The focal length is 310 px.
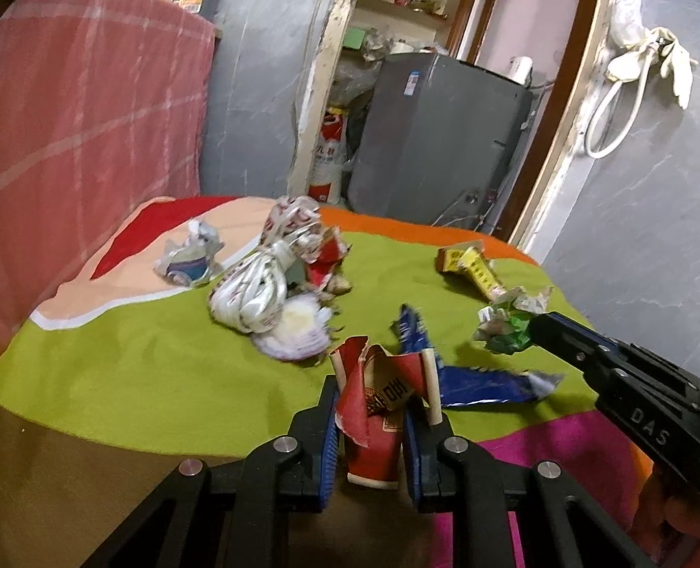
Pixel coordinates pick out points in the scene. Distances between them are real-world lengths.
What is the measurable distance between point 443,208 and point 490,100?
1.601 ft

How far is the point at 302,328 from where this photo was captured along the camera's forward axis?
179 mm

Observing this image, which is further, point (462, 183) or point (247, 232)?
point (462, 183)

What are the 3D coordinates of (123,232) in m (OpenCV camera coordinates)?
(-0.205, -0.050, 0.225)

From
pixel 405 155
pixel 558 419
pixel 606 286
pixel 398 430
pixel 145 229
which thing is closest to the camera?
pixel 398 430

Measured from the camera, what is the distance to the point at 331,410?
0.095m

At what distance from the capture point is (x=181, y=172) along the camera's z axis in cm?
43.7

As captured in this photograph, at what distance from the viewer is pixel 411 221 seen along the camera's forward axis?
1.211m

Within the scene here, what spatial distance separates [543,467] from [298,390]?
0.118 meters

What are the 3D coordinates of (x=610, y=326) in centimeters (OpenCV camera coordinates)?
(73.5, 10.6, 65.2)

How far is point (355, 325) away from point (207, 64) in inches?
20.83

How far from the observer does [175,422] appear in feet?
0.378

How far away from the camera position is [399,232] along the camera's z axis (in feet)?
1.089

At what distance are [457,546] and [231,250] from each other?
0.236m

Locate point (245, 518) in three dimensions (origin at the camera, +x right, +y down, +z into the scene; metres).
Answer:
(-0.023, 0.049, 0.050)

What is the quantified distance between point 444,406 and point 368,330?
0.072 meters

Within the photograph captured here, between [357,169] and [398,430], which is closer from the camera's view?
[398,430]

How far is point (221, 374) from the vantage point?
5.67 inches

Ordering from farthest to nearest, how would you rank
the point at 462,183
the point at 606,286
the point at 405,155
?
the point at 462,183, the point at 405,155, the point at 606,286

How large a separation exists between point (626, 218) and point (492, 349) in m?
0.848

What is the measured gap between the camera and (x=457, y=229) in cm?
39.1

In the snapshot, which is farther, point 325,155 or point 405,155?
point 325,155

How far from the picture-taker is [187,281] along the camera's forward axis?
188 mm
